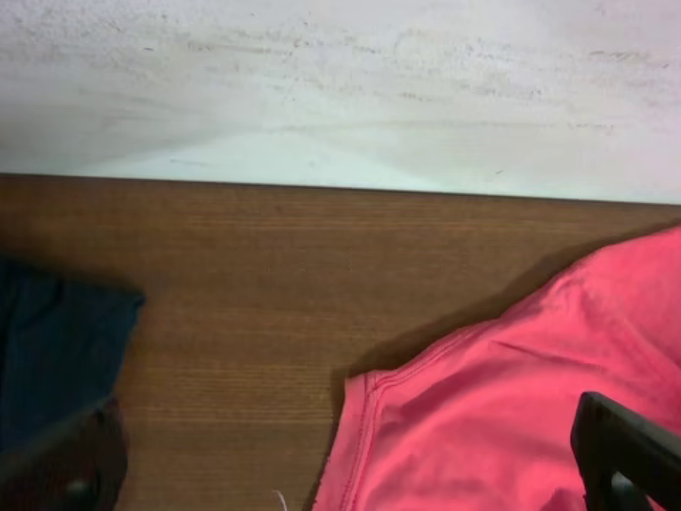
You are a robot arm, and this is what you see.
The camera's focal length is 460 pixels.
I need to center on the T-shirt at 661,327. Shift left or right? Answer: right
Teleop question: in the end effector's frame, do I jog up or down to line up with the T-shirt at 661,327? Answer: down
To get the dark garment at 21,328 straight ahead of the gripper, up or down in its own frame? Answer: down
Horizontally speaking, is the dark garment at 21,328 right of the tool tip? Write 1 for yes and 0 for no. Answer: 0
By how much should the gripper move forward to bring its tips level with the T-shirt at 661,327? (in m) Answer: 0.191 metres
